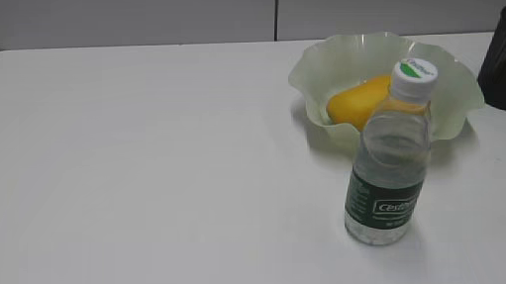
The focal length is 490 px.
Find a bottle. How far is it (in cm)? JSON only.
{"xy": [389, 162], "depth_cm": 37.9}
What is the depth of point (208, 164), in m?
0.520
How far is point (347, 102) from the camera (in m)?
0.534
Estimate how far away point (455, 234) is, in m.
0.464
